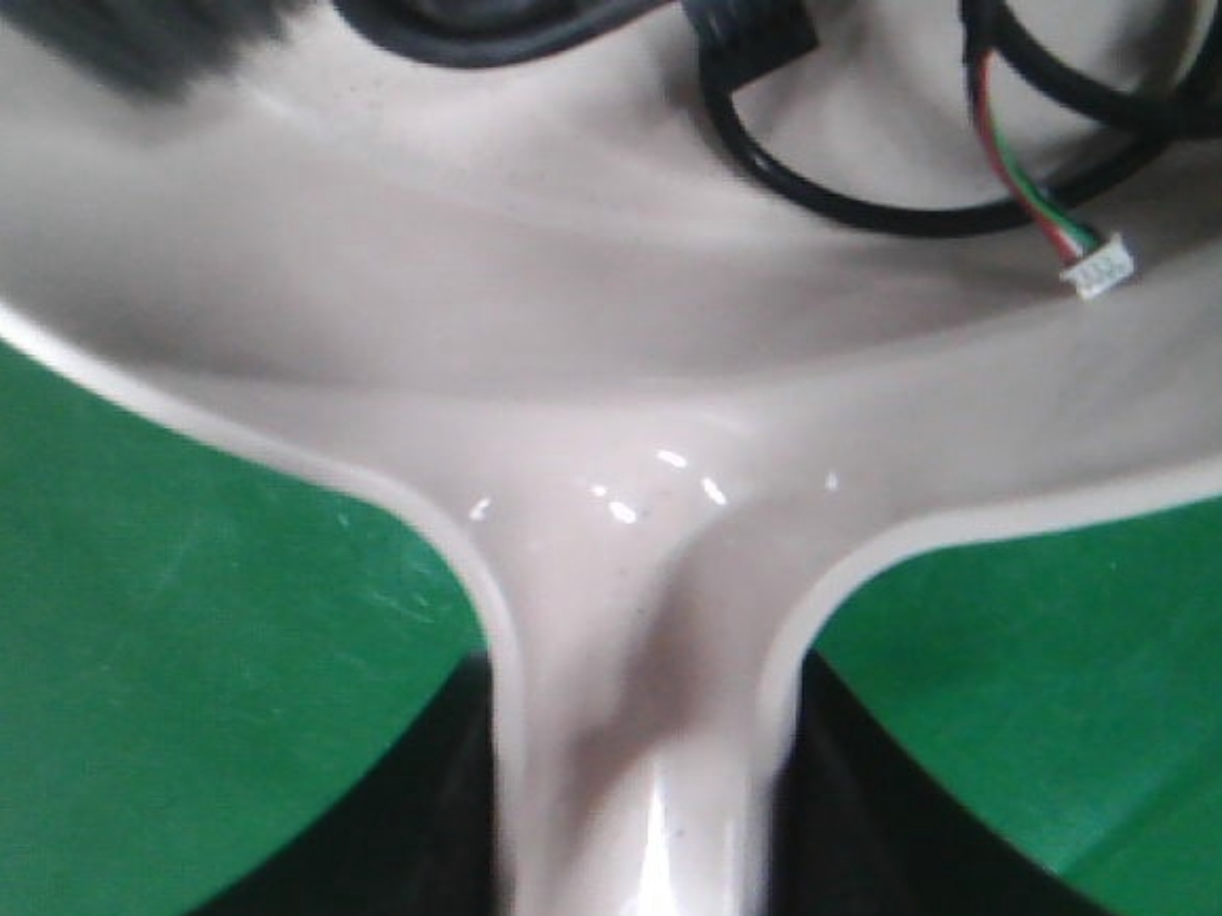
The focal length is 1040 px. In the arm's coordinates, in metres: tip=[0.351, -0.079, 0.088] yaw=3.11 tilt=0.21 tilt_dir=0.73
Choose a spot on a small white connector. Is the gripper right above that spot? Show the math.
Small white connector: pixel (1096, 266)
Going straight down, the gripper lands at: (645, 718)
Offset right in the image ≈ 0.046 m
Offset up in the image ≈ 0.047 m
Image right, in the arm's axes = (cos(yaw), sin(yaw)) = (cos(3.11), sin(3.11)) = (-1.000, 0.032)
Image up, in the arm's axes = (-sin(yaw), cos(yaw)) = (-0.032, -1.000)
Move = offset right × image right + offset up × image up = 0.046 × (-1.000, 0.032) + 0.047 × (-0.032, -1.000) = (-0.048, -0.046) m
Target = tip + move = (0.351, -0.079) + (-0.048, -0.046) = (0.303, -0.125) m
Length of the move = √((-0.048)² + (-0.046)²) = 0.066 m
Lined up (within 0.02 m)? 0.066 ≥ 0.02, so no
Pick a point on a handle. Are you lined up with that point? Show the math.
Handle: pixel (642, 803)
Going straight down, the gripper lands at: (645, 718)
Offset right in the image ≈ 0.003 m
Offset up in the image ≈ 0.012 m, ignoring height (the point only appears below the landing spot because of the viewpoint)
Image right, in the arm's axes = (cos(yaw), sin(yaw)) = (cos(3.11), sin(3.11)) = (-1.000, 0.032)
Image up, in the arm's axes = (-sin(yaw), cos(yaw)) = (-0.032, -1.000)
Move = offset right × image right + offset up × image up = 0.003 × (-1.000, 0.032) + 0.012 × (-0.032, -1.000) = (-0.003, -0.012) m
Target = tip + move = (0.351, -0.079) + (-0.003, -0.012) = (0.348, -0.091) m
Length of the move = √((-0.003)² + (-0.012)²) = 0.012 m
Lined up (within 0.02 m)? 0.012 < 0.02, so yes
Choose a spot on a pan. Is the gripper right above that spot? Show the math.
Pan: pixel (524, 277)
Going straight down, the gripper lands at: (645, 718)
Offset right in the image ≈ -0.023 m
Offset up in the image ≈ 0.037 m
Image right, in the arm's axes = (cos(yaw), sin(yaw)) = (cos(3.11), sin(3.11)) = (-1.000, 0.032)
Image up, in the arm's axes = (-sin(yaw), cos(yaw)) = (-0.032, -1.000)
Move = offset right × image right + offset up × image up = -0.023 × (-1.000, 0.032) + 0.037 × (-0.032, -1.000) = (0.022, -0.038) m
Target = tip + move = (0.351, -0.079) + (0.022, -0.038) = (0.373, -0.117) m
Length of the move = √(0.022² + (-0.038)²) = 0.044 m
Lined up (within 0.02 m)? 0.044 ≥ 0.02, so no
